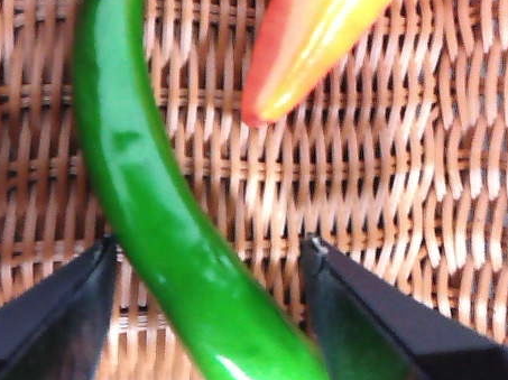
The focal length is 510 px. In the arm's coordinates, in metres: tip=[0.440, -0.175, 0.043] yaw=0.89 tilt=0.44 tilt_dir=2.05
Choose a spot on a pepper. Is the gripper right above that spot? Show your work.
Pepper: pixel (151, 204)
Going straight down, the gripper lands at: (200, 243)
Offset right in the picture ≈ -0.016 m
Offset up in the picture ≈ 0.013 m
Picture right, in the arm's axes = (cos(yaw), sin(yaw)) = (cos(0.89), sin(0.89)) = (0.629, 0.777)
Picture up, in the arm's axes = (-sin(yaw), cos(yaw)) = (-0.777, 0.629)
Move = offset right * picture right + offset up * picture up = -0.016 * (0.629, 0.777) + 0.013 * (-0.777, 0.629) = (-0.020, -0.004) m
Target = tip + move = (0.440, -0.175) + (-0.020, -0.004) = (0.420, -0.179) m
Length of the move = sqrt((-0.020)^2 + (-0.004)^2) = 0.02040 m
Lined up (within 0.02 m)? 0.02040 >= 0.02, so no
